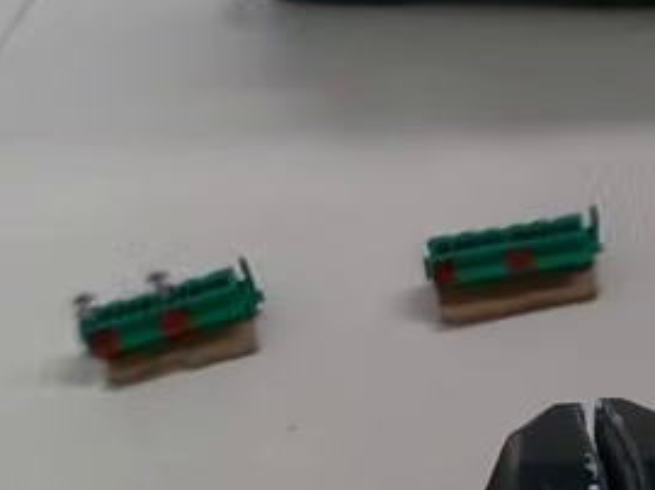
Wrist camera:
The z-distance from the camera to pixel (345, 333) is 273 mm.
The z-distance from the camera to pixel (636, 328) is 252 mm.
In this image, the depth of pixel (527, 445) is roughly 77 mm.
